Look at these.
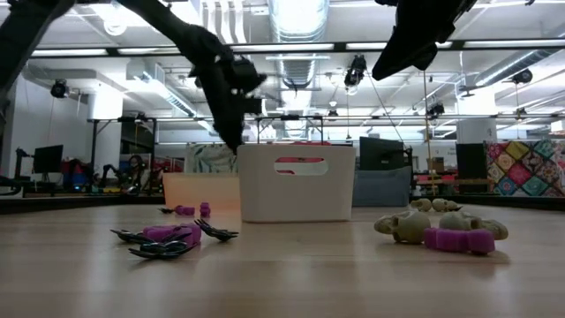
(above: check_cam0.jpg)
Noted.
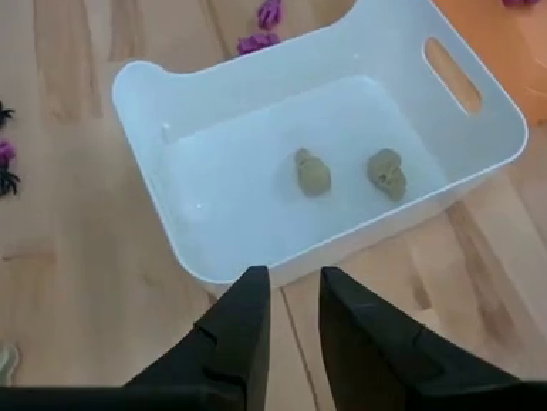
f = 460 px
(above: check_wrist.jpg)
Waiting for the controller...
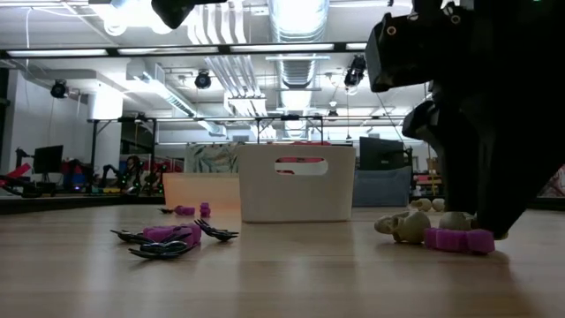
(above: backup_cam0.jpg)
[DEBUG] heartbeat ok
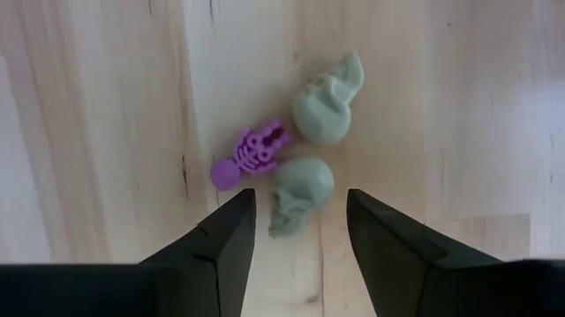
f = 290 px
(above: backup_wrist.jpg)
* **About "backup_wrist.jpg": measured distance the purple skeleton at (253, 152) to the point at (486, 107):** 9 cm
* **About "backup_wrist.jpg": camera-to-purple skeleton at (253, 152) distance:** 11 cm
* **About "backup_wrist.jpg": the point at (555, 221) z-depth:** 12 cm
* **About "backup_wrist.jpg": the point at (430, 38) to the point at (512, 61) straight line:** 3 cm
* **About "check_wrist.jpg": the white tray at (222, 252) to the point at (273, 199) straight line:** 5 cm
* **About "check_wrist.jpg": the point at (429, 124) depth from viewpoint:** 32 cm
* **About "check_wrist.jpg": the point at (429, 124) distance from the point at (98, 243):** 23 cm
